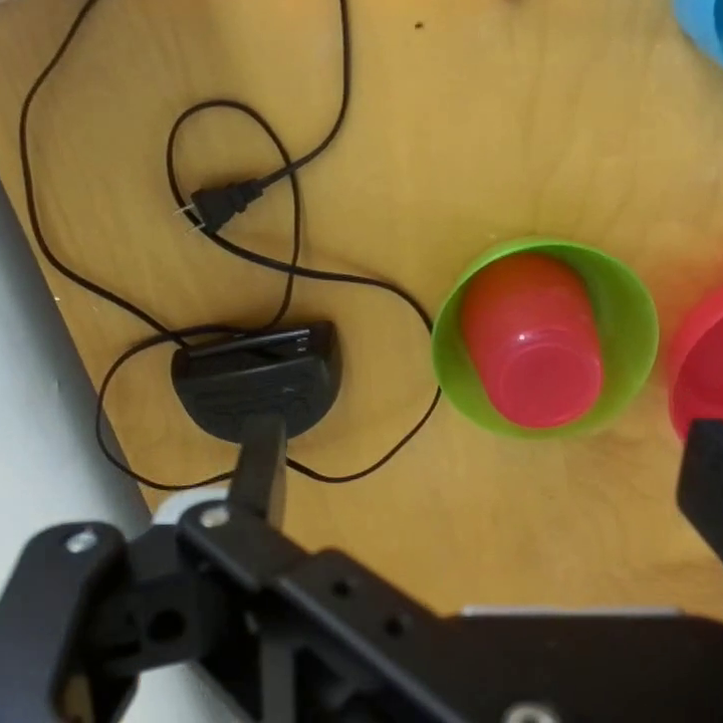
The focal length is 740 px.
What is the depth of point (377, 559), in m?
0.53
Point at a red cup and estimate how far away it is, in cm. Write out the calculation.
Location: (528, 329)
Edge pixels: (472, 361), (593, 320)
Span in the image = √((593 - 472)² + (361 - 320)²) = 128 px
Physical span ≈ 6.5 cm
Depth = focal length · physical span / span in the image = 740 · 6.5 / 128 = 37.6 cm
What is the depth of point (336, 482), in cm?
50.2
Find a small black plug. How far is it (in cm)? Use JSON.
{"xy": [220, 202], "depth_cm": 40.7}
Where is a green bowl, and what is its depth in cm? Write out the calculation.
Location: (618, 292)
Edge pixels: (439, 314), (652, 367)
Span in the image = √((652 - 439)² + (367 - 314)²) = 219 px
Physical span ≈ 12.1 cm
Depth = focal length · physical span / span in the image = 740 · 12.1 / 219 = 40.9 cm
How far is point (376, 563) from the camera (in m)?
0.54
